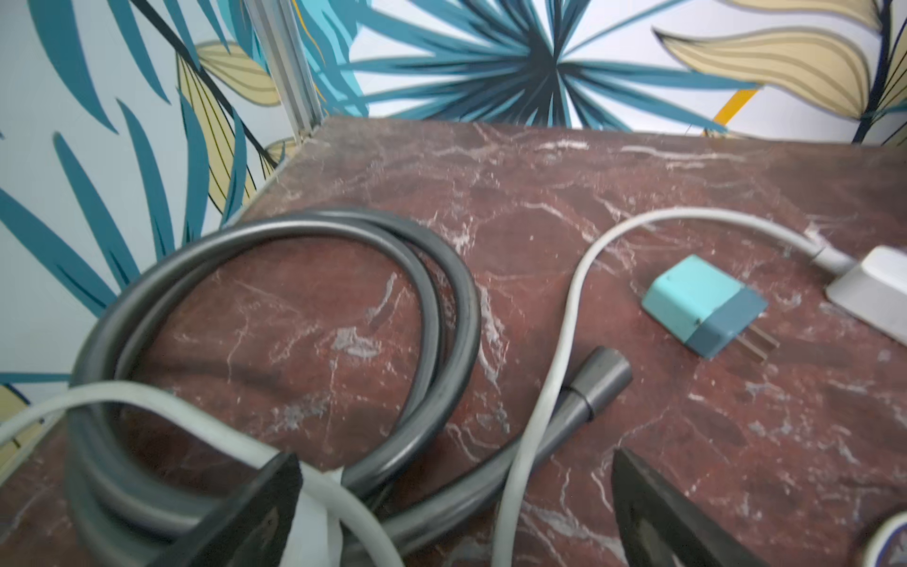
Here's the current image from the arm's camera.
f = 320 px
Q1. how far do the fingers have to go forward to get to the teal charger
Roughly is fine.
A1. ~9 cm

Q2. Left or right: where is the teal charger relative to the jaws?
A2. right

